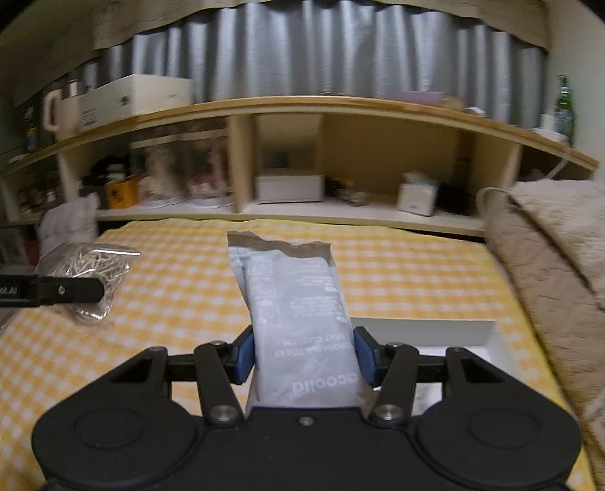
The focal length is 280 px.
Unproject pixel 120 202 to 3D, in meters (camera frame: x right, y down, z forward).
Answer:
(-0.619, -0.199, 0.762)

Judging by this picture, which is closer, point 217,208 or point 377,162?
point 217,208

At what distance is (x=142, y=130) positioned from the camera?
2.194ft

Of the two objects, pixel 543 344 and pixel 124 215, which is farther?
pixel 124 215

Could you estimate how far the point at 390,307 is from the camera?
444 mm

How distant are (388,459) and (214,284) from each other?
1.591ft

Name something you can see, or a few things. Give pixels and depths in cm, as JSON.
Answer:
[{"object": "grey packet", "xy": [299, 321], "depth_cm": 12.4}, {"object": "white tray", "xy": [454, 329], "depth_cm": 35.1}]

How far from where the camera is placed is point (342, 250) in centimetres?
58.2

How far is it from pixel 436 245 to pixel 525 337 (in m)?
0.297

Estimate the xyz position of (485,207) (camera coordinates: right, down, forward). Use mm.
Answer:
(491, -152, 659)

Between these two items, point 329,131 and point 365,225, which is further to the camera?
point 329,131

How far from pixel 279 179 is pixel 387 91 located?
18.35 inches

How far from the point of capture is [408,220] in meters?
0.662

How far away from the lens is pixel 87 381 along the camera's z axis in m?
0.287

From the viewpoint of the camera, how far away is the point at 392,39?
0.664 m

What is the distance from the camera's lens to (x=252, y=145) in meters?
0.691

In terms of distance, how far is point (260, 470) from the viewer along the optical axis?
4.0 cm

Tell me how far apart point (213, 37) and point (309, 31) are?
0.338 meters
